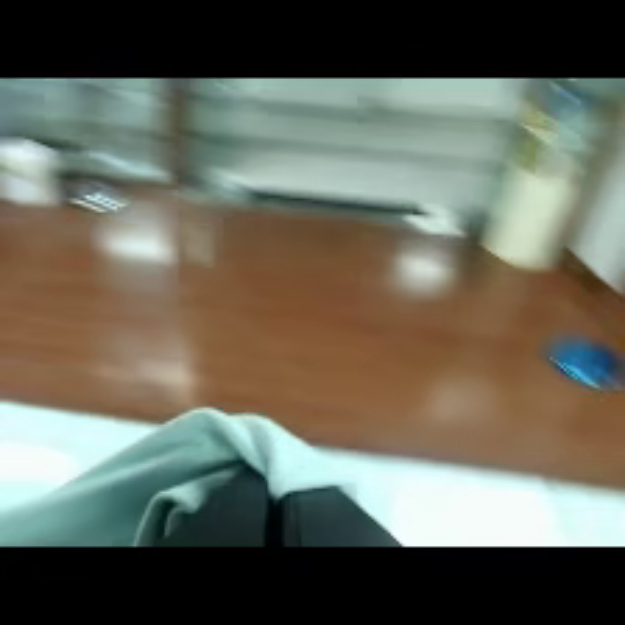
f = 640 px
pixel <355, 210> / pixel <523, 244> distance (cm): 36
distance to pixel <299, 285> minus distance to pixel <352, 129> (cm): -22
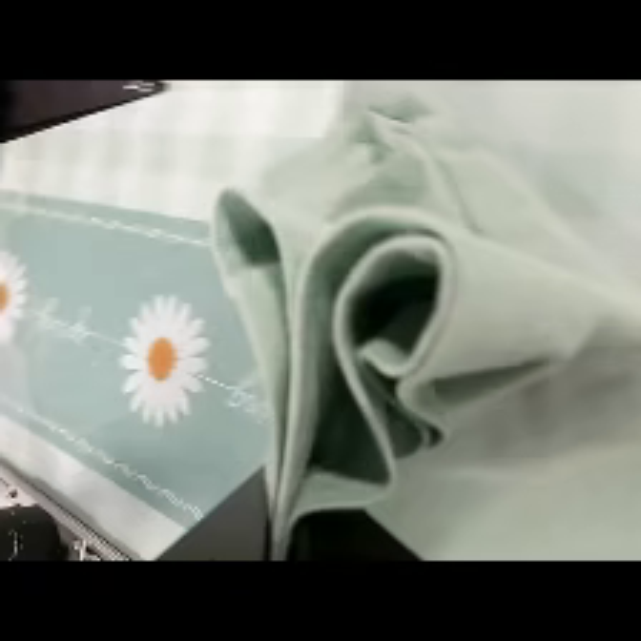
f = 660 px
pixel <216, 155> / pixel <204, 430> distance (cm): 25
